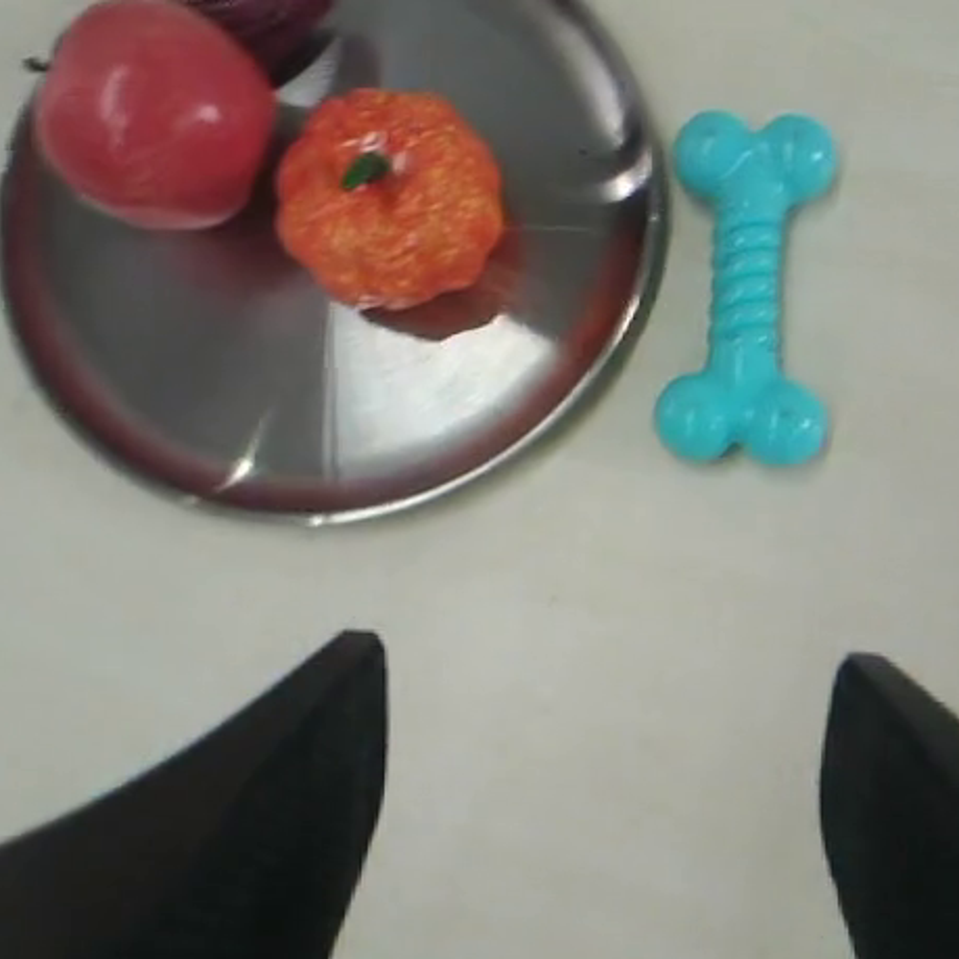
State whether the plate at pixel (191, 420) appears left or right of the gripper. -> left
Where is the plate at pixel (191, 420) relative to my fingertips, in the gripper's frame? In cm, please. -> left 15.1 / down 5.2 / forward 28.0
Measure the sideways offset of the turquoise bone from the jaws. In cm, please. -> right 5.9
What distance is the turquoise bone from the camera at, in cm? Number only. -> 37.2
